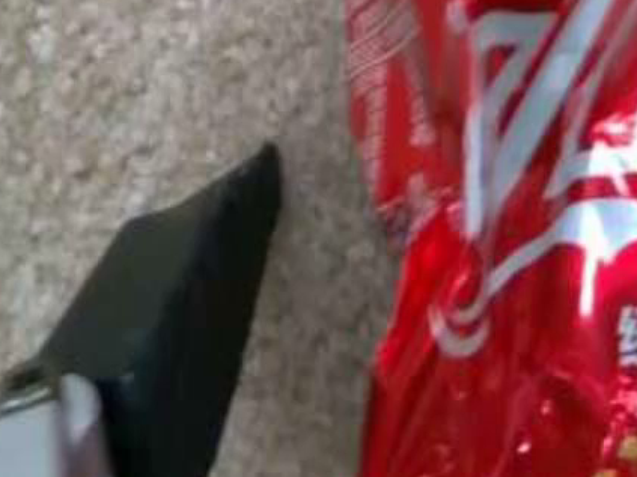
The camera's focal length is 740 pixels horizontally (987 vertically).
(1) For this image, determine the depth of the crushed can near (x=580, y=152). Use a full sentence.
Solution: The photo places the crushed can near (x=580, y=152) at a depth of 0.09 metres.
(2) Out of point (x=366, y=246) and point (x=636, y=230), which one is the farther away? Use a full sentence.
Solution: As for point (x=366, y=246) and point (x=636, y=230), the farther away is point (x=366, y=246).
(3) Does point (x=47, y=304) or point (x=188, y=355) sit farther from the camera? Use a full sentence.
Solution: In this photo, of point (x=47, y=304) and point (x=188, y=355), the more distant one is point (x=47, y=304).
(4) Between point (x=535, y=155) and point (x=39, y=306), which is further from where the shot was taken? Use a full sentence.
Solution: Out of point (x=39, y=306) and point (x=535, y=155), the one further from the camera is point (x=39, y=306).
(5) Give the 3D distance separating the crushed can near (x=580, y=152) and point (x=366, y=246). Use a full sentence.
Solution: The crushed can near (x=580, y=152) and point (x=366, y=246) sit about 0.04 metres from each other.
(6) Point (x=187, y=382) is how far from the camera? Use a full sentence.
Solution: Point (x=187, y=382) sits 0.09 metres from the camera.
